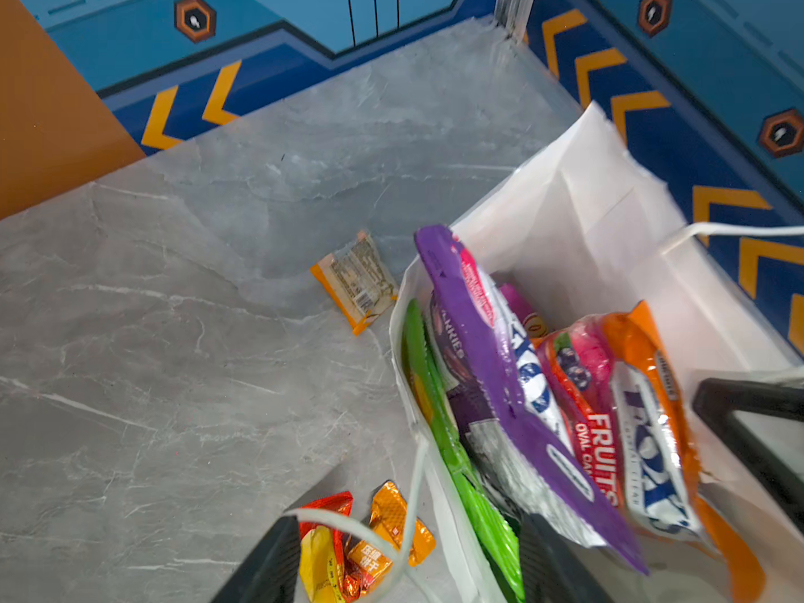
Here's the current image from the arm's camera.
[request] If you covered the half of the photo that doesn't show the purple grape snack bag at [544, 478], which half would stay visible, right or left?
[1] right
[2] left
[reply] [1] right
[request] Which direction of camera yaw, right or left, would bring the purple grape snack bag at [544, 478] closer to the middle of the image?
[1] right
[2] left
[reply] [1] right
